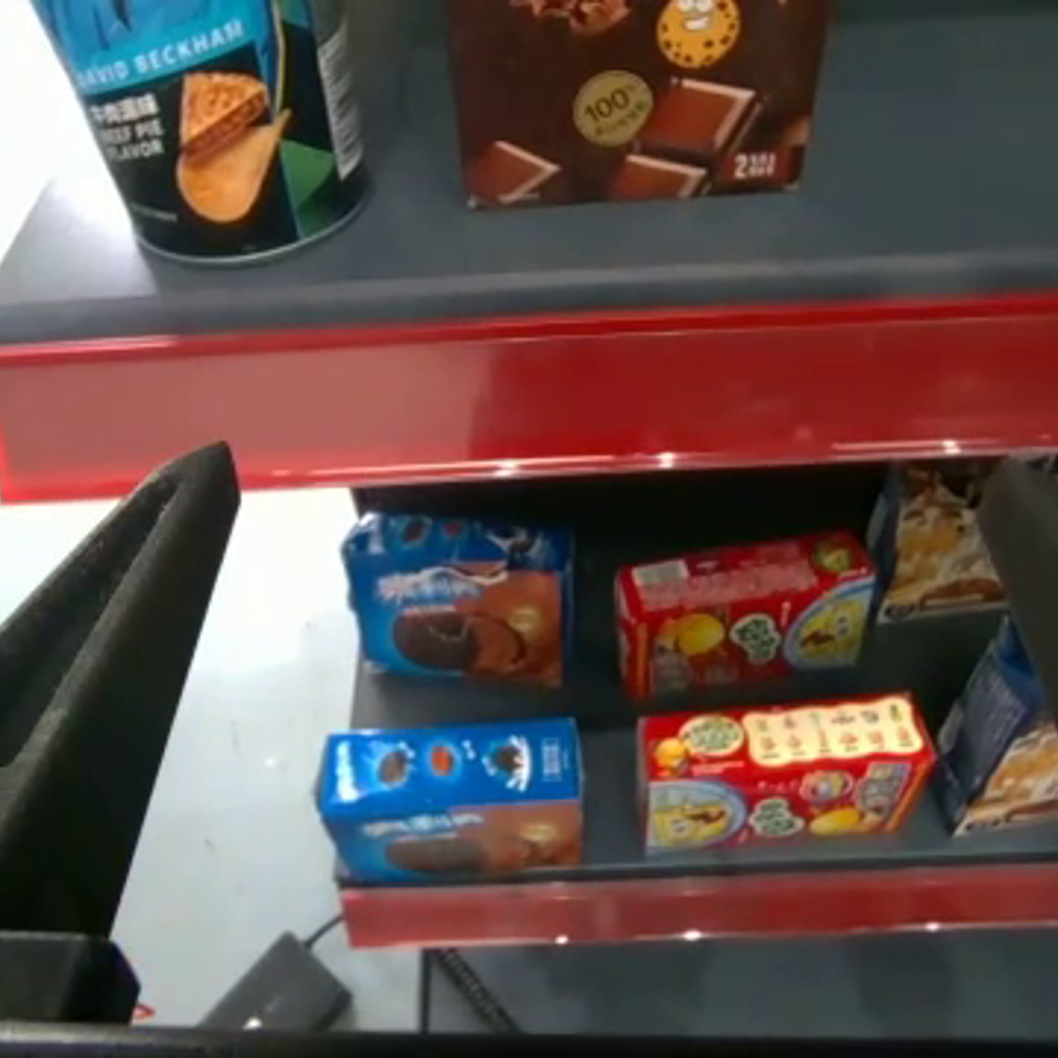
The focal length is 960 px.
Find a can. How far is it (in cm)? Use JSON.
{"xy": [216, 89], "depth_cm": 22.4}
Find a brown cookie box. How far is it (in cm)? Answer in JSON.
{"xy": [536, 48], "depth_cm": 22.6}
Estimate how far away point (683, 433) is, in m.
0.247
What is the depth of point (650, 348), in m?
0.238
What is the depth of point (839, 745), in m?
0.510
